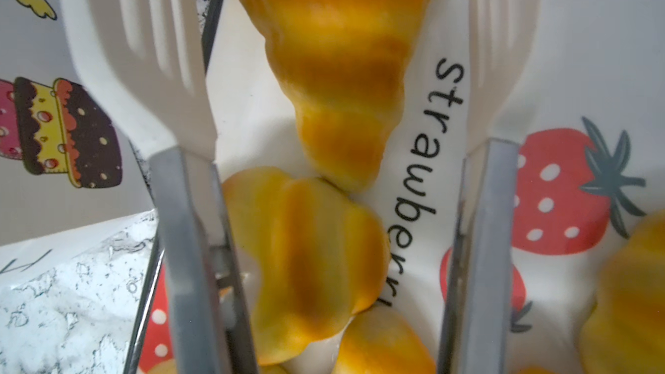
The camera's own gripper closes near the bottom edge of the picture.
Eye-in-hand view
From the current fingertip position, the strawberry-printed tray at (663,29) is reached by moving 11 cm to the right, 7 cm up and 6 cm forward.
